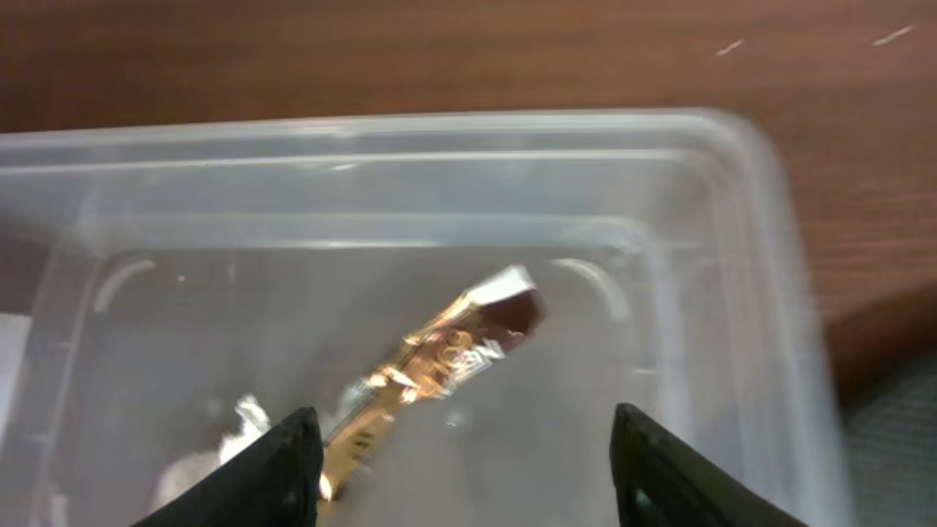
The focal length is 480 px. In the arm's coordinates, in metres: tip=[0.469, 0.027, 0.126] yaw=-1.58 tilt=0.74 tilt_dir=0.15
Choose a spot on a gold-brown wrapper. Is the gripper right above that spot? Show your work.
Gold-brown wrapper: pixel (473, 334)
Going straight down, the gripper lands at: (505, 412)
Error right in the image ≈ -0.011 m
Error up in the image ≈ 0.032 m
Image right, in the arm's axes = (cos(yaw), sin(yaw)) = (cos(-1.58), sin(-1.58)) = (-0.009, -1.000)
Image up, in the arm's axes = (-sin(yaw), cos(yaw)) = (1.000, -0.009)
Move = error right * image right + error up * image up = -0.011 * (-0.009, -1.000) + 0.032 * (1.000, -0.009) = (0.032, 0.011) m
Target = tip + move = (0.469, 0.027) + (0.032, 0.011) = (0.501, 0.038) m
Length of the move = sqrt(0.032^2 + 0.011^2) = 0.034 m
Lined up (within 0.02 m)? 0.034 >= 0.02, so no
